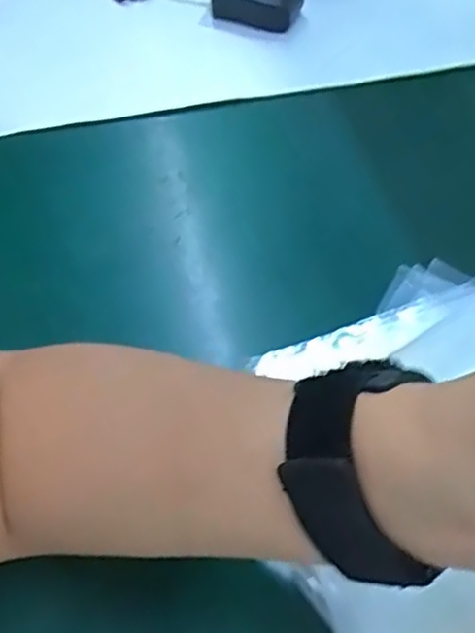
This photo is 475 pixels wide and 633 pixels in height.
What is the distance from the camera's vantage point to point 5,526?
10.66 inches

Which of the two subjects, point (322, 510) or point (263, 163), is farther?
point (263, 163)

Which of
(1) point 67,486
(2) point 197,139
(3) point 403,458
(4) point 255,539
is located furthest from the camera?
(2) point 197,139

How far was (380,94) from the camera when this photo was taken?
53.0cm

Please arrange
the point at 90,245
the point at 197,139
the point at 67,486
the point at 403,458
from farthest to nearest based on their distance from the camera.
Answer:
the point at 90,245 > the point at 197,139 > the point at 67,486 > the point at 403,458

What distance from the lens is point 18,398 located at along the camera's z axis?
0.271 meters

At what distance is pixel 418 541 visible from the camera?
0.188m

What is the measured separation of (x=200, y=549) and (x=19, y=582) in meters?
0.120

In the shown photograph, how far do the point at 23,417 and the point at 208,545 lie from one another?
0.086 m

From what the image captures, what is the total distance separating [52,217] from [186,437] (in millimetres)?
378

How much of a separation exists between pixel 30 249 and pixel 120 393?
35.6 cm

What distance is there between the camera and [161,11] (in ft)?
1.953

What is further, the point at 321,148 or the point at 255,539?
the point at 321,148

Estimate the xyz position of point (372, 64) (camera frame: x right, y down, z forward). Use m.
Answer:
(0.119, -0.223, 0.604)

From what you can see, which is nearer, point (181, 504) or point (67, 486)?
point (181, 504)

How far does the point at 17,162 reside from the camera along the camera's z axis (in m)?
0.512

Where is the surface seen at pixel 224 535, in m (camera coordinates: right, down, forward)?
(-0.004, 0.071, 0.232)

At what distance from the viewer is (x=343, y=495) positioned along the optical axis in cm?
18.9

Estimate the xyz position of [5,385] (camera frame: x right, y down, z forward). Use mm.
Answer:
(-92, 27, 274)

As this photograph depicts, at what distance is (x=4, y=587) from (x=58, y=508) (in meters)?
0.084

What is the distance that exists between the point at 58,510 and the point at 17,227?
1.134 ft

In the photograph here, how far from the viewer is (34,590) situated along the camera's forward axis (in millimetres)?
324

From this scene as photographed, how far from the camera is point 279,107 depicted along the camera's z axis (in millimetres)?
524
